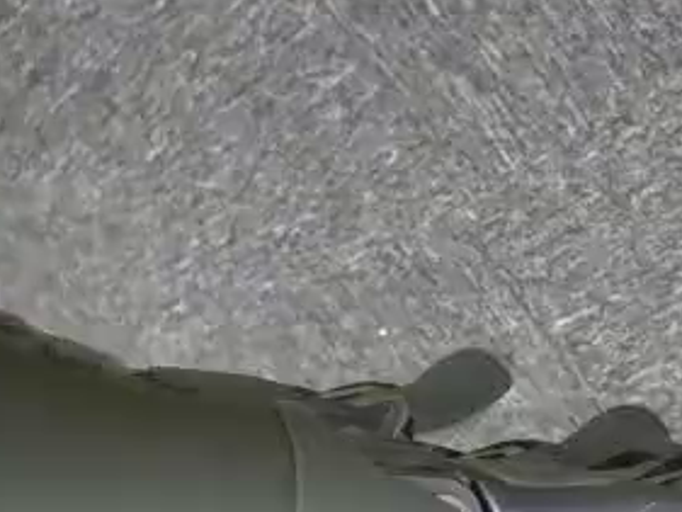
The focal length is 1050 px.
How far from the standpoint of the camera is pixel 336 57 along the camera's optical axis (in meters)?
0.858

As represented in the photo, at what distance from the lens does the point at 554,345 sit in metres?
0.865

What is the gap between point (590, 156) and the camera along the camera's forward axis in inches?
29.92

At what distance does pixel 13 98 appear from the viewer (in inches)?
44.28

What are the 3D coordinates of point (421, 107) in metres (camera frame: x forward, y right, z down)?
(0.832, 0.065, -0.116)

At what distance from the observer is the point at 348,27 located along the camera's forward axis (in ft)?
2.749

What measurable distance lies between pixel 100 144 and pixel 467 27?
1.448ft

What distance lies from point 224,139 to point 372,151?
0.512ft

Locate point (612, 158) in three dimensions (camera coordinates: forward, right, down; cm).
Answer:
(75.0, 19.8, -7.1)

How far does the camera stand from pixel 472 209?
848mm

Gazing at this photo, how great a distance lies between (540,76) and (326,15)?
7.31 inches

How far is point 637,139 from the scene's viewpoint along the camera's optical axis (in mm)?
731

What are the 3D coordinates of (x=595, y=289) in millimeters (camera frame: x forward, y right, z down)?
(814, 201, 27)

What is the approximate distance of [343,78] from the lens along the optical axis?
0.865m

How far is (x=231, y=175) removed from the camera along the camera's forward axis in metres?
0.992
